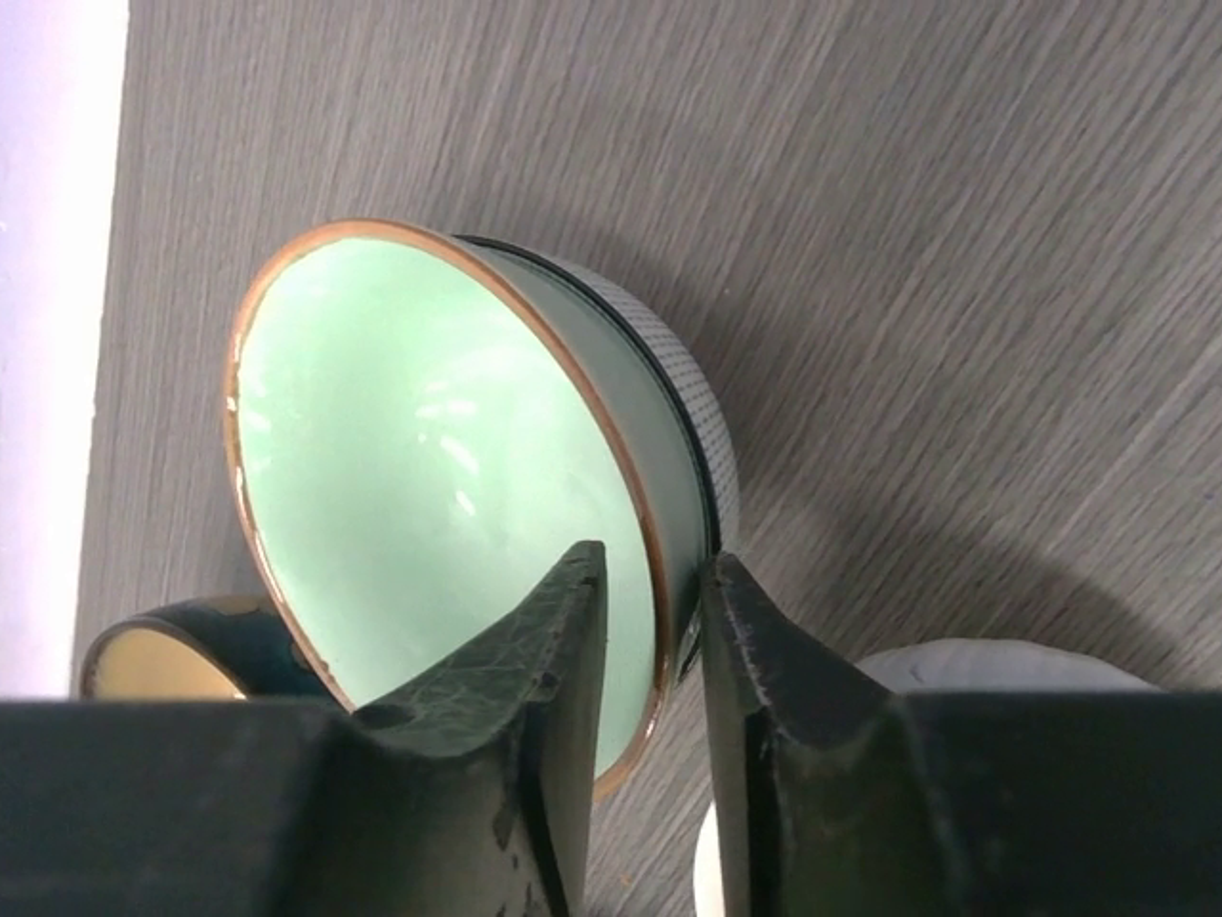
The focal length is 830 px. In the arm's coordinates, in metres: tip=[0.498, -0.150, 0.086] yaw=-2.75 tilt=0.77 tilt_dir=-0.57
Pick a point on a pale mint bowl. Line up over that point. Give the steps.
Pale mint bowl: at (461, 430)
Spot straight below the gripper: (786, 480)
Offset right in the picture ≈ -0.063 m
Offset up in the picture ≈ 0.014 m
Picture right, in the arm's axes = (cos(yaw), sin(yaw)) = (cos(-2.75), sin(-2.75)) = (-0.924, -0.382)
Picture up, in the arm's axes = (-sin(yaw), cos(yaw)) = (0.382, -0.924)
Move = offset right × picture right + offset up × picture up = -0.063 × (-0.924, -0.382) + 0.014 × (0.382, -0.924) = (0.064, 0.011) m
Target = tip + move = (0.498, -0.150) + (0.064, 0.011) = (0.562, -0.139) m
Distance to move = √(0.064² + 0.011²) = 0.065 m
Lined up to begin with (within 0.02 m)? 0.065 ≥ 0.02, so no
